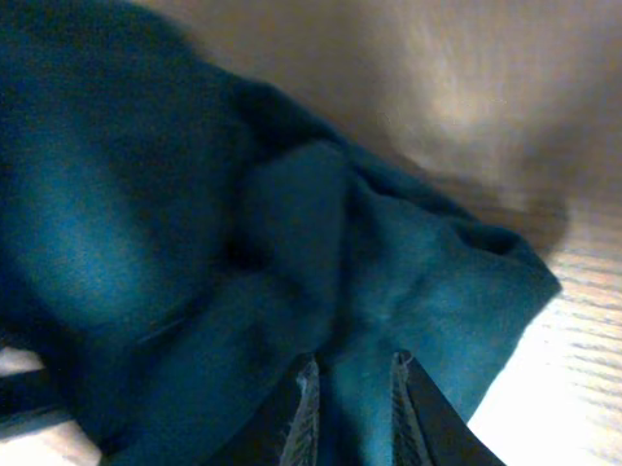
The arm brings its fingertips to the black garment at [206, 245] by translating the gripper 5.1 cm to the left, 0.6 cm up and 5.8 cm forward.
